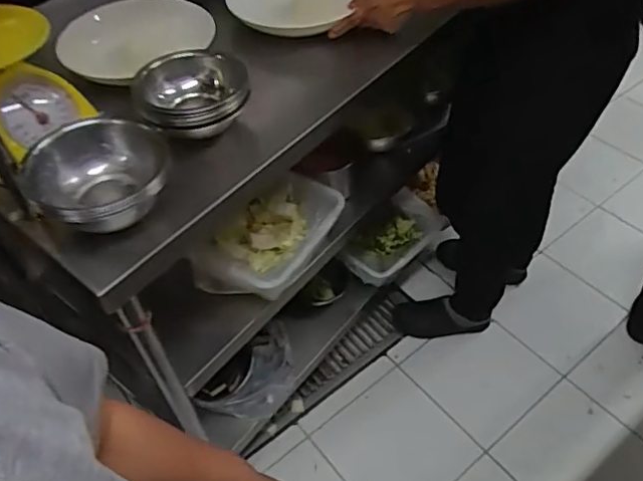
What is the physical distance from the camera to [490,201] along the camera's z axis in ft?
5.26

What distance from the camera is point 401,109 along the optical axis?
1.48m

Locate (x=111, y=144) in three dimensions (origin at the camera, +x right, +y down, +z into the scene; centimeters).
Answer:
(-28.3, -13.0, 75.5)

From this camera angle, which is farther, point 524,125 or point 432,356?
point 432,356

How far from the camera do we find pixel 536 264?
5.670 feet

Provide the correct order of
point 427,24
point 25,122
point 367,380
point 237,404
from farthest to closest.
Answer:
point 367,380 > point 237,404 > point 427,24 > point 25,122

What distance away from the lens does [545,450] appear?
1366mm

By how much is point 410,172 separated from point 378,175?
83 millimetres

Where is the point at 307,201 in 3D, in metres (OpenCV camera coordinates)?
(-0.028, -0.080, 1.143)

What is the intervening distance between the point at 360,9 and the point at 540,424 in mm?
1078

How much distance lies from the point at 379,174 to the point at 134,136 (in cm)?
81.4

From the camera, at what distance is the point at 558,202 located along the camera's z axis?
2014mm

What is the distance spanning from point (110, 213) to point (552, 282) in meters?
1.42

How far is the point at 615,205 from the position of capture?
216.1 cm

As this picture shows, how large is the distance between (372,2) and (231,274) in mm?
528

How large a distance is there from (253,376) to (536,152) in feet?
2.97

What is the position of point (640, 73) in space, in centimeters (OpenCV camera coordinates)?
(139.4, -72.9, 245.5)

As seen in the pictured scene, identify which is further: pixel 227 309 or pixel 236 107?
pixel 227 309

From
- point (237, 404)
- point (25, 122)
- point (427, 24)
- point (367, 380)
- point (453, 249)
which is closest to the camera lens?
point (25, 122)

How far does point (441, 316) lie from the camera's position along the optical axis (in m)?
1.61

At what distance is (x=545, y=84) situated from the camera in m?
1.27

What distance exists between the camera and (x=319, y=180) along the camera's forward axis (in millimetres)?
1178
